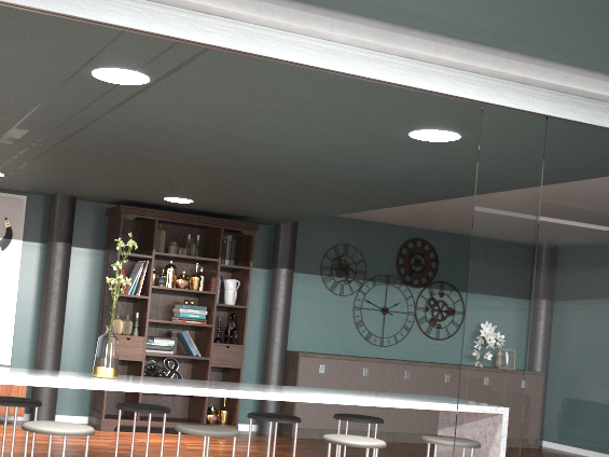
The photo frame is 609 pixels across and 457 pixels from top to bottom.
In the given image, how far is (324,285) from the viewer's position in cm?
975

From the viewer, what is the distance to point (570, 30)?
3096 millimetres

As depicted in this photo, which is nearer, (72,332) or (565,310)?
(565,310)

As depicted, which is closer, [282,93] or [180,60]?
[180,60]

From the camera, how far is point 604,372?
363 cm

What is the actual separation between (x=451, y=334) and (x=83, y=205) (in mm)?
4229

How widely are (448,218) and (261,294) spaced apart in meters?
1.95

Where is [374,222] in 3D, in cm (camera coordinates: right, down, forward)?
(72, -6, 1005)

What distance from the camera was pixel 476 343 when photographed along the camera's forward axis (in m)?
3.38

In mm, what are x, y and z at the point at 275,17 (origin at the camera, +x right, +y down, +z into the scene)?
(-92, -643, 2981)

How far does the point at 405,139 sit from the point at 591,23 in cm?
193

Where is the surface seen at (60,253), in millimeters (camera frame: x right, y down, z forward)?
(-2143, 219, 8279)

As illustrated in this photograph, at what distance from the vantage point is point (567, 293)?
356 centimetres

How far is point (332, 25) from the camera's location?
3.07 m

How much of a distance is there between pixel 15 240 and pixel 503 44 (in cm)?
602

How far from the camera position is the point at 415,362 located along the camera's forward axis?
9701mm

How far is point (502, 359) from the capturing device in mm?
3432

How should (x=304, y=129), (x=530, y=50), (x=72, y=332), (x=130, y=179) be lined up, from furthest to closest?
(x=72, y=332)
(x=130, y=179)
(x=304, y=129)
(x=530, y=50)

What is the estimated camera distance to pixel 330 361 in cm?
927

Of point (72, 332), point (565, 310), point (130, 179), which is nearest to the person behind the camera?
point (565, 310)

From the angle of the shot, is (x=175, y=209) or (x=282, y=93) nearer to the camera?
(x=282, y=93)

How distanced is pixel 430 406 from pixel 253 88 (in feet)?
7.12

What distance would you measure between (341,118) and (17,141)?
2329 millimetres
